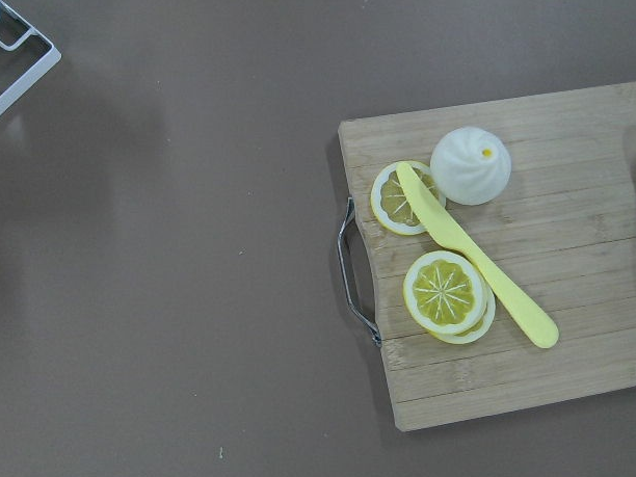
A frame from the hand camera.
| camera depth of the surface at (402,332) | 35.2 cm |
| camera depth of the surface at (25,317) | 34.9 cm |
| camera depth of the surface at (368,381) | 35.5 cm |
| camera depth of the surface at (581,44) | 42.9 cm |
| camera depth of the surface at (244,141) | 38.9 cm |
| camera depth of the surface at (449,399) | 34.5 cm |
